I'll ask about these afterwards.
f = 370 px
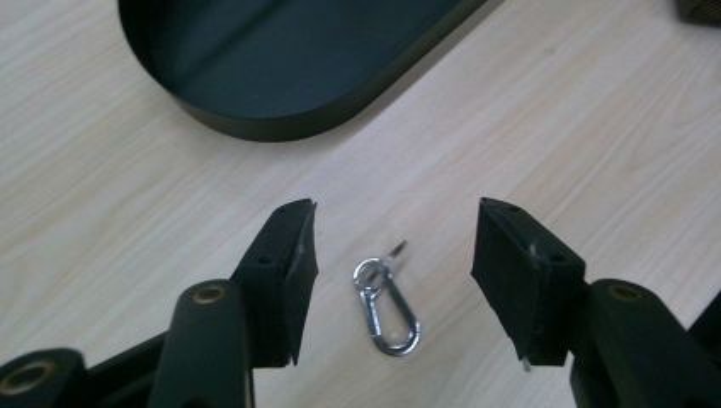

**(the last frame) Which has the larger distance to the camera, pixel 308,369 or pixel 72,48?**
pixel 72,48

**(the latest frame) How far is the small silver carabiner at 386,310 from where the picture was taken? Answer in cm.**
approx. 18.1cm

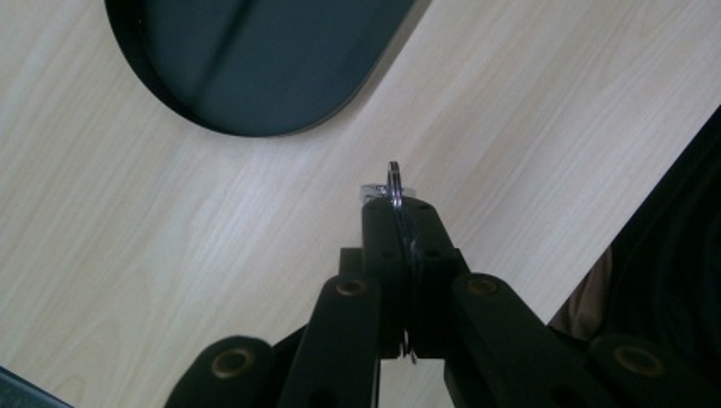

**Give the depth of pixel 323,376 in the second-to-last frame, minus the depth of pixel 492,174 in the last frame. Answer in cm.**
-6.6cm

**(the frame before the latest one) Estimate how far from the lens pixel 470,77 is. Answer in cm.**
approx. 21.2cm

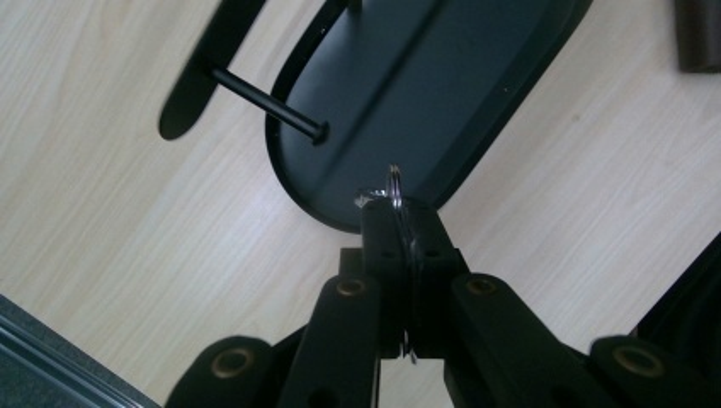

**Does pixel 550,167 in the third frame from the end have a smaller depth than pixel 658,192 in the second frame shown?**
yes

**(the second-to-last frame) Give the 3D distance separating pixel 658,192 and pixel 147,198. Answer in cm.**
approx. 38.3cm

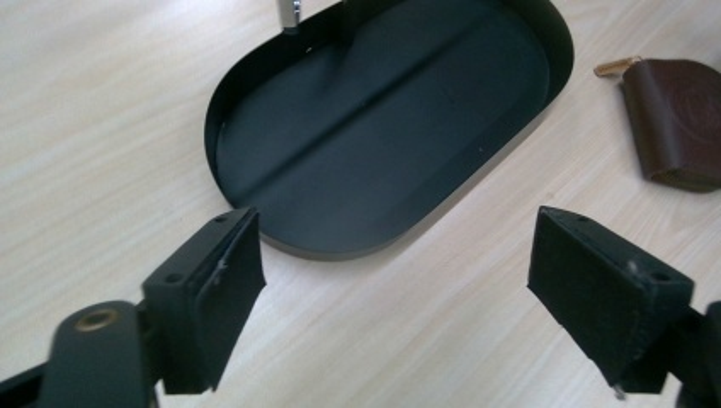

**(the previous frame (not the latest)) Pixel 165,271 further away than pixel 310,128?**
yes

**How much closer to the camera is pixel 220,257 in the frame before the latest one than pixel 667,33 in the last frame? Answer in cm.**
4.6cm

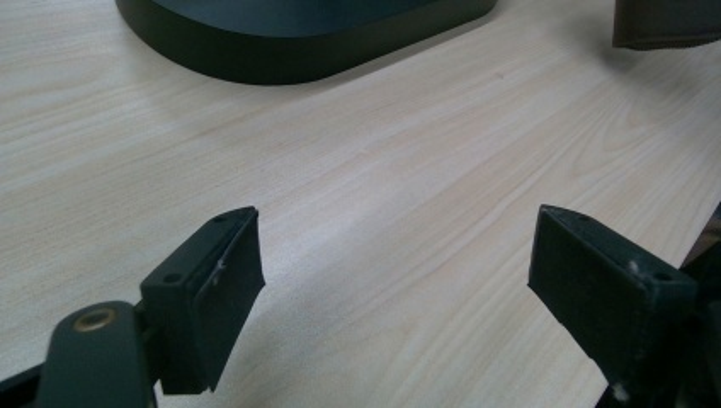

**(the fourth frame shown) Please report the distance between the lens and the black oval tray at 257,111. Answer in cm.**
approx. 25.3cm

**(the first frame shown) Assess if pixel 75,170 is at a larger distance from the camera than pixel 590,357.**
yes

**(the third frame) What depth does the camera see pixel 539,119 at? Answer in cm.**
approx. 28.7cm

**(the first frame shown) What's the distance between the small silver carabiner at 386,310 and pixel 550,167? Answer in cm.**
approx. 11.7cm

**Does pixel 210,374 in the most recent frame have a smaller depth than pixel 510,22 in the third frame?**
yes

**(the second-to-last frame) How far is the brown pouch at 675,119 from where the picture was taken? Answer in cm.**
approx. 27.0cm

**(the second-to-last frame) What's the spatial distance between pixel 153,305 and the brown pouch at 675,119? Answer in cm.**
approx. 35.0cm

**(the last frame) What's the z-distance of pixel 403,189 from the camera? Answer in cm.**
approx. 17.5cm

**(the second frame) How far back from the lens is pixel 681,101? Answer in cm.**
approx. 23.5cm

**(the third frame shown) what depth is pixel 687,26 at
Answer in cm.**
approx. 26.5cm

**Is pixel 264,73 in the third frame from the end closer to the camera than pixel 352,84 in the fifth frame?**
no

